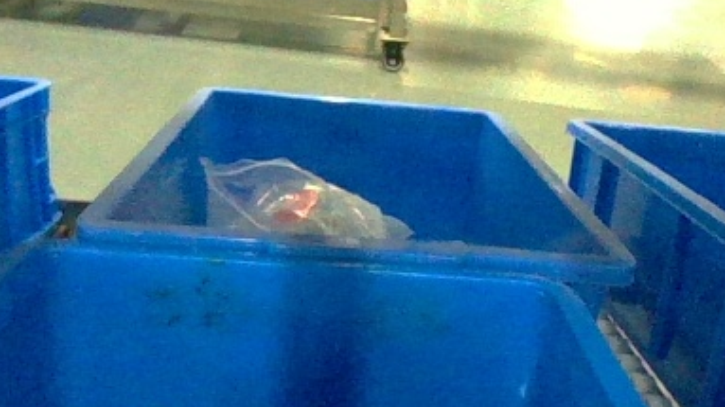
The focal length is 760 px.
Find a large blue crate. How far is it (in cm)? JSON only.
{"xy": [476, 195], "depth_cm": 89.2}
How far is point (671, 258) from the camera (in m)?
0.65
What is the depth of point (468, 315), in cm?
45.0
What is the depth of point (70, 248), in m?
0.43
